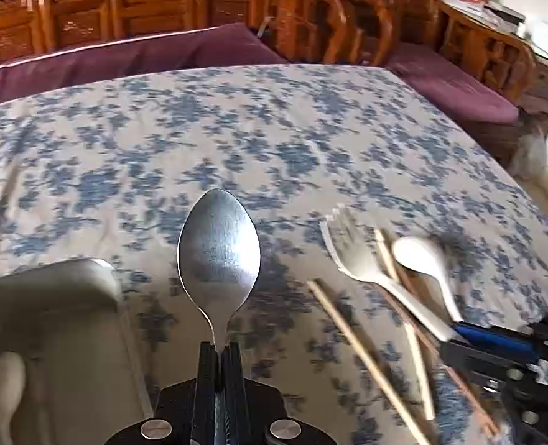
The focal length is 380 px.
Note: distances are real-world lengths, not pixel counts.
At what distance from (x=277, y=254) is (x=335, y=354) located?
0.105 metres

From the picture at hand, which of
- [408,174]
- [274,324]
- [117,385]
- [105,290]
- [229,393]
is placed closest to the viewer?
[229,393]

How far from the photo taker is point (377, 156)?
19.18 inches

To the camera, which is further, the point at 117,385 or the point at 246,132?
the point at 246,132

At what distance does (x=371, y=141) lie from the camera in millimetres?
514

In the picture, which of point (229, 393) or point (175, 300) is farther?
point (175, 300)

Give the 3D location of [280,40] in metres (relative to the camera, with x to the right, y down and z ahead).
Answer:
(0.032, -0.527, 1.019)

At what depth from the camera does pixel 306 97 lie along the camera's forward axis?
584 millimetres

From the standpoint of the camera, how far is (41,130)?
44.0 cm

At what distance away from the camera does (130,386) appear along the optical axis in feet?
0.760

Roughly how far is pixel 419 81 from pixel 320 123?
0.625 meters

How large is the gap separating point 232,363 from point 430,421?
221 millimetres

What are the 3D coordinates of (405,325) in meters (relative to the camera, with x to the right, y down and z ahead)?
(0.115, 0.085, 0.305)

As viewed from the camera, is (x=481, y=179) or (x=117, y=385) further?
(x=481, y=179)

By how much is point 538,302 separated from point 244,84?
516 millimetres

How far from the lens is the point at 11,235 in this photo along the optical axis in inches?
12.09

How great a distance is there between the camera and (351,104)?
0.591 metres

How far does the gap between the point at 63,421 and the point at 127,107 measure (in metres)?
0.425

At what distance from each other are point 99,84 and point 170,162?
26.0 cm

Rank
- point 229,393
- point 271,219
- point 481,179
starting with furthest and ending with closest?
point 481,179 → point 271,219 → point 229,393

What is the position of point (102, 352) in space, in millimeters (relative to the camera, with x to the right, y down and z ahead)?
(-123, 93, 244)

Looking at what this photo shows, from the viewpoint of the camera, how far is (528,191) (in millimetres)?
1462

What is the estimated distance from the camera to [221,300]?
0.132 m
